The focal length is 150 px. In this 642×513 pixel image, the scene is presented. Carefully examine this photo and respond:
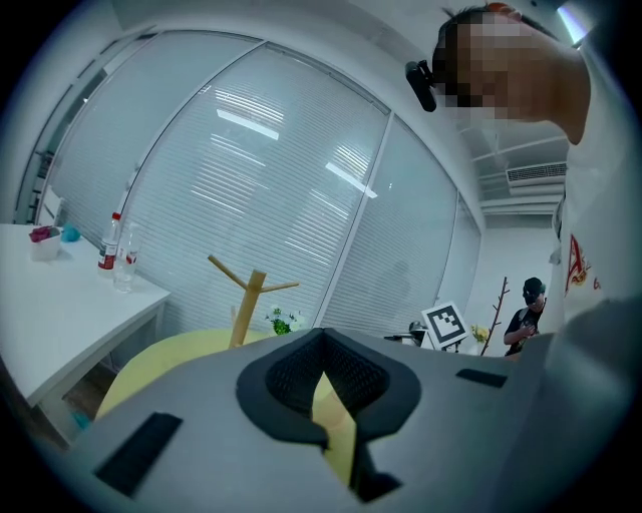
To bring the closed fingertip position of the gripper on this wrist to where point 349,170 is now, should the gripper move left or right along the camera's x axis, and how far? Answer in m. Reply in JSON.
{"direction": "right", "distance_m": 0.149}

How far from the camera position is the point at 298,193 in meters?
0.678

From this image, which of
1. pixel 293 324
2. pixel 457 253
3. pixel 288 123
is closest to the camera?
pixel 293 324

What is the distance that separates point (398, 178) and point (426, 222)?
0.418 m

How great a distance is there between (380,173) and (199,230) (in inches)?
39.89

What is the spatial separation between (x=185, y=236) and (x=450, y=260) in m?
1.970

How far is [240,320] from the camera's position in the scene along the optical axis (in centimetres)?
20.8

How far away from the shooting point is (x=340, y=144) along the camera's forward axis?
73.1 centimetres

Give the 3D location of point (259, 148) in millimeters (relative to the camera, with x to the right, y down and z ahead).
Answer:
(-285, -495, 586)

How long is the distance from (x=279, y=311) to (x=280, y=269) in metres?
0.191

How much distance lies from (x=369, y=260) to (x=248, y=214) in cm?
66.8

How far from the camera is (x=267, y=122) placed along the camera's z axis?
0.579 metres

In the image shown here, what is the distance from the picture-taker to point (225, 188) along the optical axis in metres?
0.556

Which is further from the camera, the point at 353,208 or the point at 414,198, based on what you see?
the point at 414,198

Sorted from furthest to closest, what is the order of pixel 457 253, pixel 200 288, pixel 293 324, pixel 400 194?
pixel 457 253, pixel 400 194, pixel 200 288, pixel 293 324

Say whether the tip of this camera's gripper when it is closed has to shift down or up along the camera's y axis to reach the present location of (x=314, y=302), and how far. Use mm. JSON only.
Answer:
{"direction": "down", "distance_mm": 185}

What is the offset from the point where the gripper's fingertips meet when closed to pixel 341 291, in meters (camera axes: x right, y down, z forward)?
(0.101, 0.137, 0.680)

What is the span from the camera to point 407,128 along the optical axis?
90.9 cm

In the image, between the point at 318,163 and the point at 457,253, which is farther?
the point at 457,253

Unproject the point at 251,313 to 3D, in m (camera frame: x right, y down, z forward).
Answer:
(-0.108, 0.090, 0.215)

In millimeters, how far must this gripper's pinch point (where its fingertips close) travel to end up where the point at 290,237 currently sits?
608

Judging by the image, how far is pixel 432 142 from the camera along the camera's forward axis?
103.8 cm

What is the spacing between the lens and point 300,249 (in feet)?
2.317

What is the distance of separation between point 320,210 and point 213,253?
1.733 ft

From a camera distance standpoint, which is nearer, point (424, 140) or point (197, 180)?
point (197, 180)

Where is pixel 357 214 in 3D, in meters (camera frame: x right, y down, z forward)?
(0.196, -0.219, 0.784)

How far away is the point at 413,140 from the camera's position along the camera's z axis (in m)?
0.944
